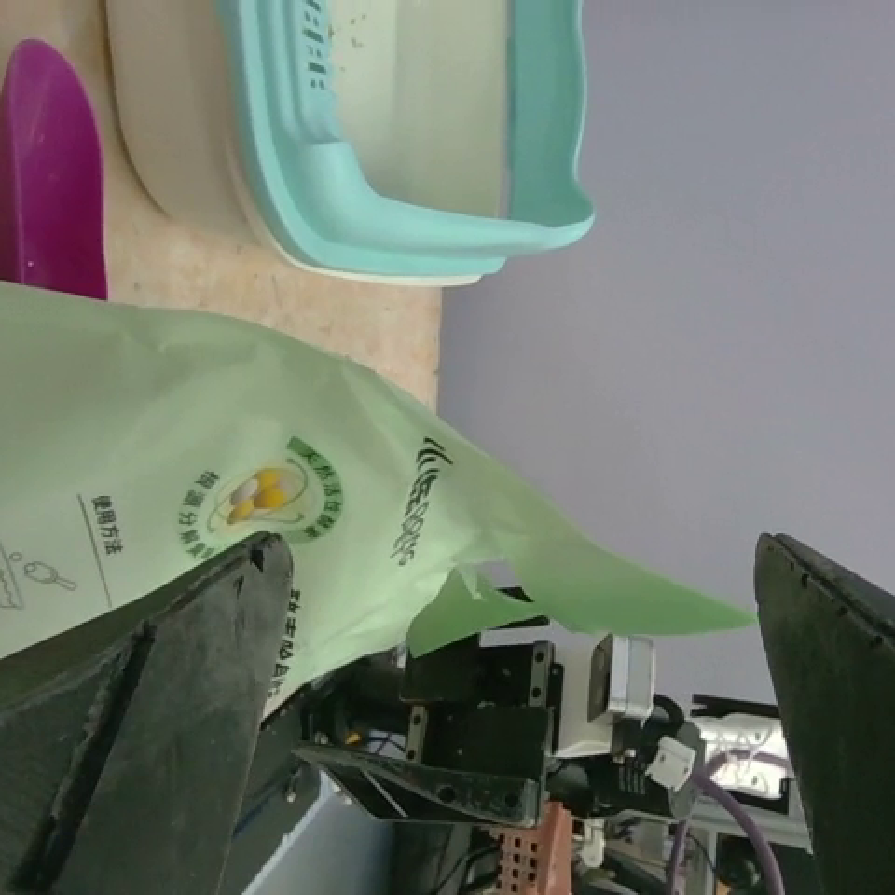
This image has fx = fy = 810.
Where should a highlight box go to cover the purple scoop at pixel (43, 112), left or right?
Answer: left
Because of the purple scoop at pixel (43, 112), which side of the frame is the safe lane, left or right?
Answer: right
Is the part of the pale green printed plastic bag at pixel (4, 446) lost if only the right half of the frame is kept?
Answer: yes
